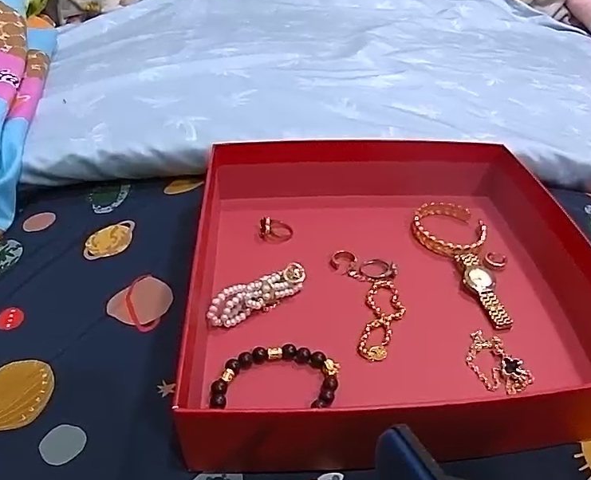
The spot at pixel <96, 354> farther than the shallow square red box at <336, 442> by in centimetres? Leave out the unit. 6.8
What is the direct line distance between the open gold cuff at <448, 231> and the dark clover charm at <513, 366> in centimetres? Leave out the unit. 13.2
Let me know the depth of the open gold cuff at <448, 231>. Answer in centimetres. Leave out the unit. 36.0
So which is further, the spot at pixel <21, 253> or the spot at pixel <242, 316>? spot at pixel <21, 253>
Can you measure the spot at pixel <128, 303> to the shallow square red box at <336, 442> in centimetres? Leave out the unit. 16.5
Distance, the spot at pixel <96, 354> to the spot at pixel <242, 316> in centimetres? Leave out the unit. 8.6
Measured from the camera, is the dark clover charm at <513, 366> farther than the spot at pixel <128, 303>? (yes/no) No.
